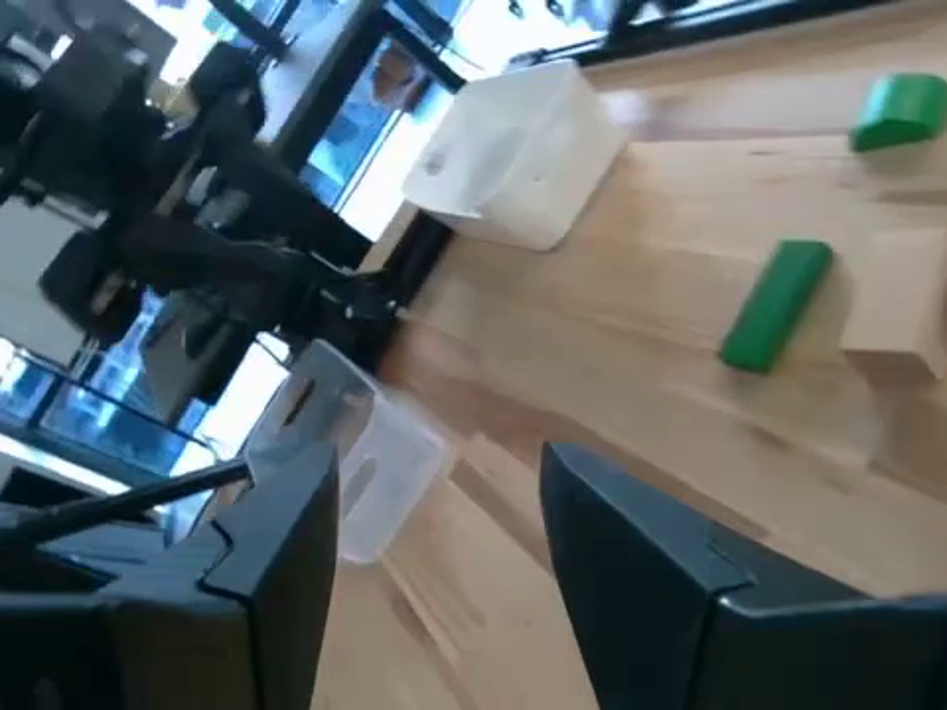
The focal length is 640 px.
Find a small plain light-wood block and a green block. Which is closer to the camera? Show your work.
Small plain light-wood block: pixel (916, 265), depth ~ 27.6 cm
Green block: pixel (758, 336), depth ~ 33.8 cm
Compare the depths: 27.6 < 33.8
Closer: small plain light-wood block
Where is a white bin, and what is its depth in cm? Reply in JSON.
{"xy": [332, 407], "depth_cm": 67.4}
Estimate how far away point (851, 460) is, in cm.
28.7
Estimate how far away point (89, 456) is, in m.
3.405
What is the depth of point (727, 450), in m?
0.336
